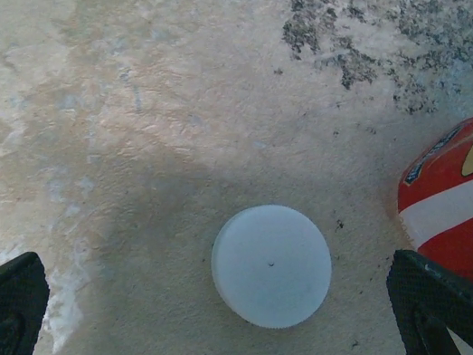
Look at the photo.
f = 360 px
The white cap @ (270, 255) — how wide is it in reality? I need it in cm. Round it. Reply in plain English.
The white cap @ (270, 255) is approximately 4 centimeters in width.
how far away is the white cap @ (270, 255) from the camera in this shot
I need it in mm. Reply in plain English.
Along the camera's viewing axis, the white cap @ (270, 255) is 117 millimeters out.
